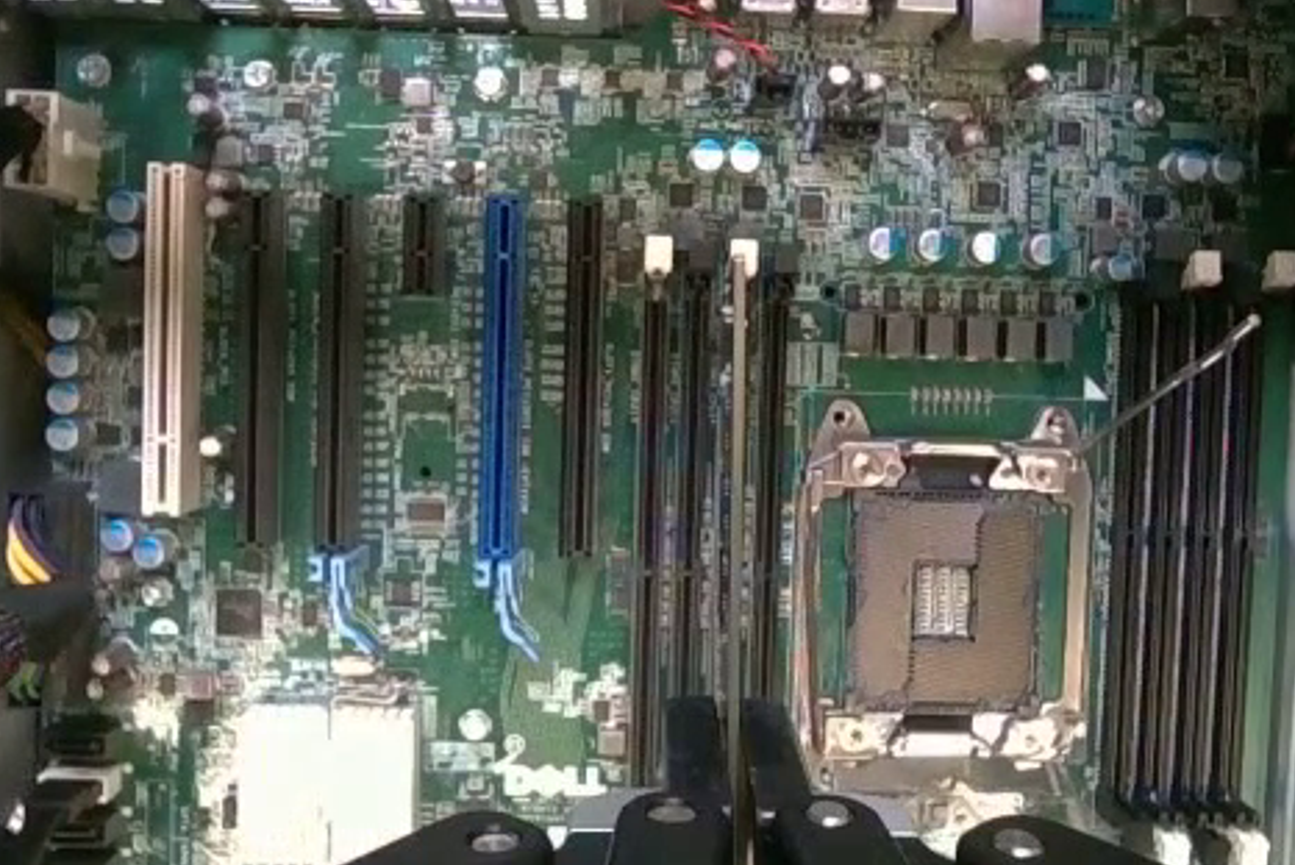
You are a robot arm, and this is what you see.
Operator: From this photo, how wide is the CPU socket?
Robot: 3.0 inches.
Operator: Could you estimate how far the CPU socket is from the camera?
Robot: 11.2 inches.
